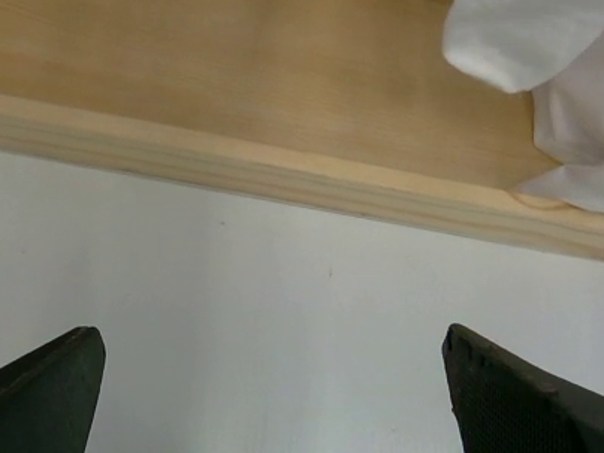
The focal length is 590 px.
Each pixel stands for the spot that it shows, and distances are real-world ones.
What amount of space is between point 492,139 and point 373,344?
0.678 ft

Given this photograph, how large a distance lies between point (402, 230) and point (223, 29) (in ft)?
0.715

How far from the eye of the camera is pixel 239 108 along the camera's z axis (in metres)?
0.457

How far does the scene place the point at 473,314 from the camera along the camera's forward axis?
43.9 cm

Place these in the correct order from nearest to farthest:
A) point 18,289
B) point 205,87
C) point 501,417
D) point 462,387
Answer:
point 501,417 < point 462,387 < point 18,289 < point 205,87

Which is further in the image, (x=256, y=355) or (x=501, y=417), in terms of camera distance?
(x=256, y=355)

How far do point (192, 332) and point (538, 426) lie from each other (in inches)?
12.43

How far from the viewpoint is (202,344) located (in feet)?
1.268

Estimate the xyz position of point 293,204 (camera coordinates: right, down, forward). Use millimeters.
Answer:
(-7, -16, 439)

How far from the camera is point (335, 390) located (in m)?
0.395

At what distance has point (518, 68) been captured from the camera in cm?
39.3

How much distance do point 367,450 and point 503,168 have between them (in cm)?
25.4

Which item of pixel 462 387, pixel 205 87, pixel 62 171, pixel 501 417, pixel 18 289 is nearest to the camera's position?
pixel 501 417

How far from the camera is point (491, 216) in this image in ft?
1.406

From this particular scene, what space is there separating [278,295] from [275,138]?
0.406 ft

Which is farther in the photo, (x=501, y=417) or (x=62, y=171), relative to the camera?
(x=62, y=171)

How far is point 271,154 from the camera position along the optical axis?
39.3cm

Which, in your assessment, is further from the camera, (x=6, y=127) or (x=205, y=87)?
(x=205, y=87)

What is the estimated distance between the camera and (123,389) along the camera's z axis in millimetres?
364

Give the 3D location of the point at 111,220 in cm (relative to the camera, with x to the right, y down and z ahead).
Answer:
(-13.5, -0.4, 40.5)

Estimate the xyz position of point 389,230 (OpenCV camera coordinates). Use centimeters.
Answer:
(6.6, 0.4, 45.0)

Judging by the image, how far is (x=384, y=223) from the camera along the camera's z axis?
1.482 feet

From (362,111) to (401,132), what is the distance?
0.116 feet
